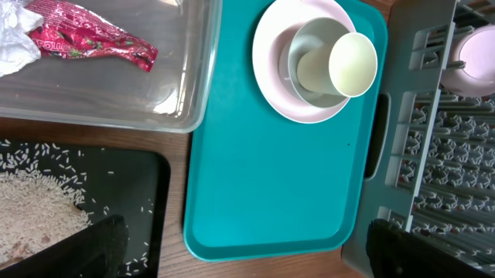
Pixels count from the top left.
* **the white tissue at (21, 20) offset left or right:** Left by 7.6 inches
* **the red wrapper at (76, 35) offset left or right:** Left by 6.7 inches
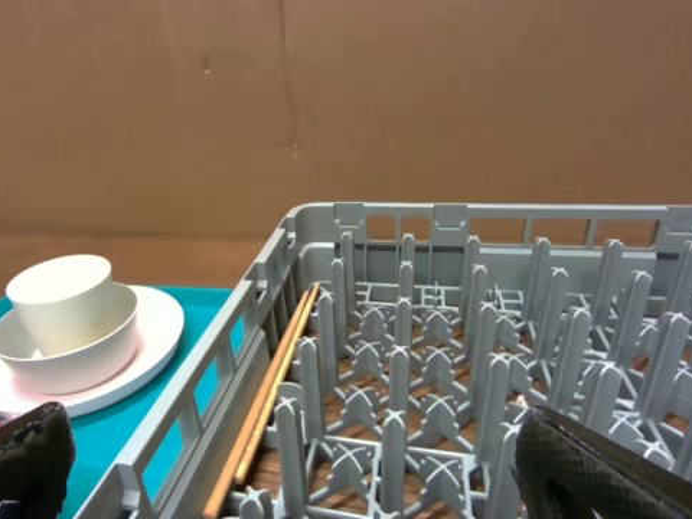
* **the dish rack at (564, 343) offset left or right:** Right by 6.7 inches
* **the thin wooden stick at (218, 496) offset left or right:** Left by 1.6 inches
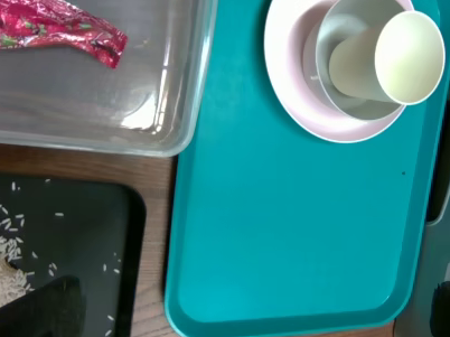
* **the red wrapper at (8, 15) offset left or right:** Left by 6.8 inches
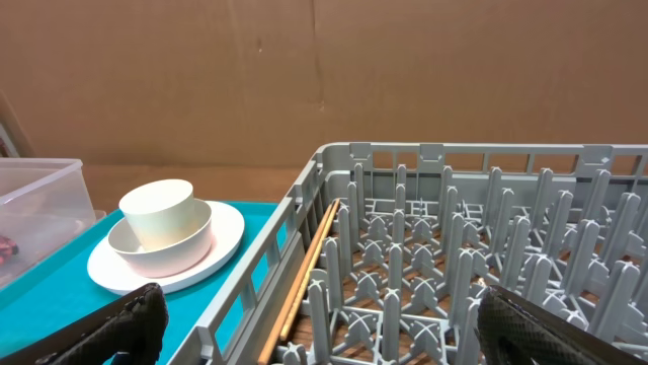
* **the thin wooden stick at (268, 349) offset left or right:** Left by 1.6 inches
